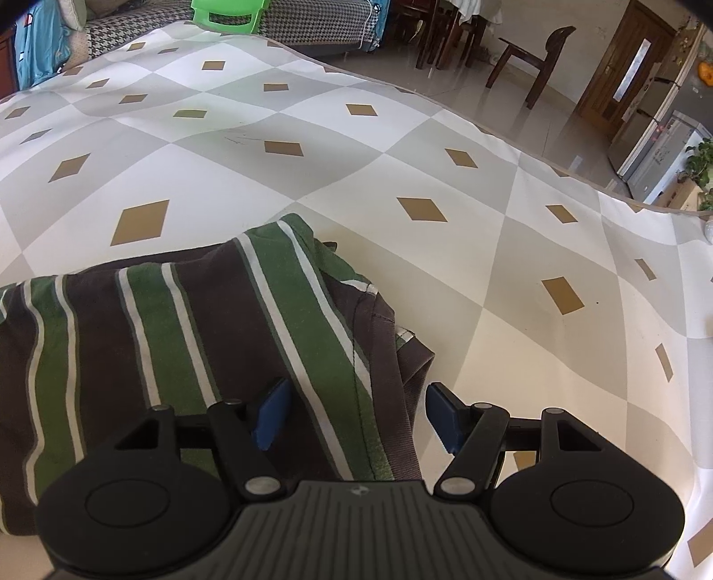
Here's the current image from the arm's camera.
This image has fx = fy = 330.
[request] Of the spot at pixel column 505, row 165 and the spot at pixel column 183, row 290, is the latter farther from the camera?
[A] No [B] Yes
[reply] A
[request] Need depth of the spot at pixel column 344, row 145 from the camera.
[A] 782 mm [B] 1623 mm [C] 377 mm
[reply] C
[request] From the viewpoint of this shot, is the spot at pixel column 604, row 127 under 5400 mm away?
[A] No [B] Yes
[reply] B
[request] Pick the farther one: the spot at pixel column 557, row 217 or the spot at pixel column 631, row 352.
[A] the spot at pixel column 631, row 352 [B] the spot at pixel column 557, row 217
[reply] B
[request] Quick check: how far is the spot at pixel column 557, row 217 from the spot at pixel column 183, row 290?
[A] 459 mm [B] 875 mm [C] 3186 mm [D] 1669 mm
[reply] A
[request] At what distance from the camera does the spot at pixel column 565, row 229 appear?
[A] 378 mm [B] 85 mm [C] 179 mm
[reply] A
